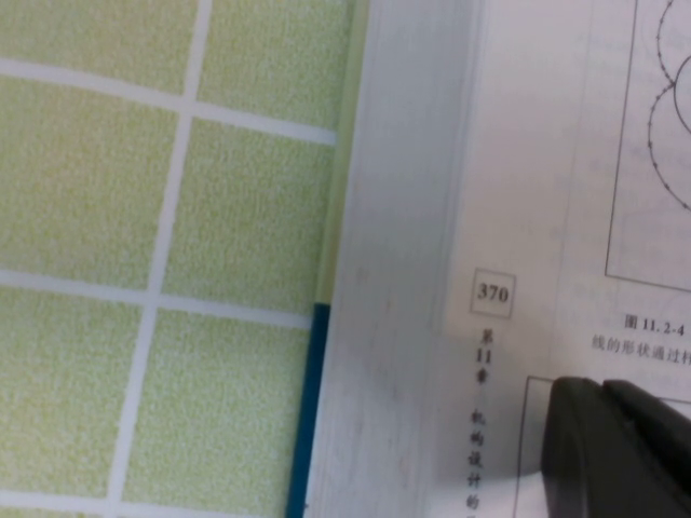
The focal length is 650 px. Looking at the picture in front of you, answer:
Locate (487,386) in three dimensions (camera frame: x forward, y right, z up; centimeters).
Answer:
(12.3, 2.8, -2.3)

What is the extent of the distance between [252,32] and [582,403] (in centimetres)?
11.0

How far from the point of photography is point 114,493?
13.3 centimetres

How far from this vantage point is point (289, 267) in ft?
0.481

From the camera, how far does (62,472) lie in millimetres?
132

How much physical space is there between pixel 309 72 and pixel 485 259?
0.064 meters

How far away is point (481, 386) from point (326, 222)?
0.052 m

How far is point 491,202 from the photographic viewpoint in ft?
0.426

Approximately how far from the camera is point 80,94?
0.473 ft

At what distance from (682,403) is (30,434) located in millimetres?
130

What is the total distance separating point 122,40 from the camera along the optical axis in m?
0.148

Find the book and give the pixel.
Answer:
(518, 162)

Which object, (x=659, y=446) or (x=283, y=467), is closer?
(x=659, y=446)

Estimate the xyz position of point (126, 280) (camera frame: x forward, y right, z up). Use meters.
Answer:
(0.139, -0.046, -0.003)

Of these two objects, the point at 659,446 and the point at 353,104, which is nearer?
the point at 659,446

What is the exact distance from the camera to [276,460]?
139mm

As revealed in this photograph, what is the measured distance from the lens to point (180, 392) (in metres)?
0.137
